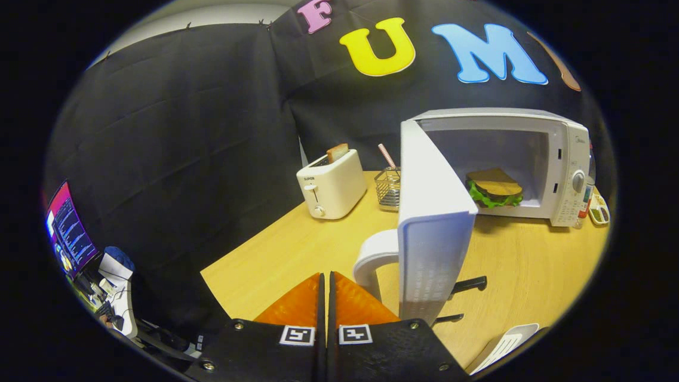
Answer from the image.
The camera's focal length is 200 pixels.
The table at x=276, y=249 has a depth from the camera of 19.1 in.
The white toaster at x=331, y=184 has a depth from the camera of 19.1 in.
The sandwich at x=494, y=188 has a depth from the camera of 11.1 in.
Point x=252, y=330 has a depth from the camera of 2.2 in.
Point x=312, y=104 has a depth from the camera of 33.7 in.
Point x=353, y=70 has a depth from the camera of 26.0 in.
